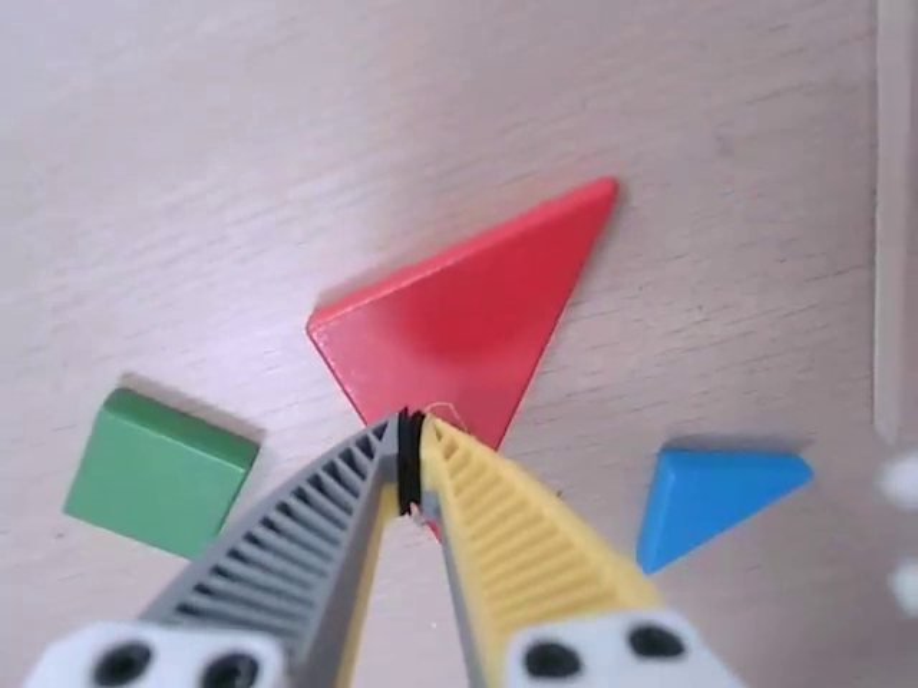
Quick check: width of the green square? In centimeters, please. A rough figure will do.
3
What is the true 3D distance from the red triangle near [461, 310] to the small blue triangle near [710, 486]? In centimeters, please. A rough figure will do.
7
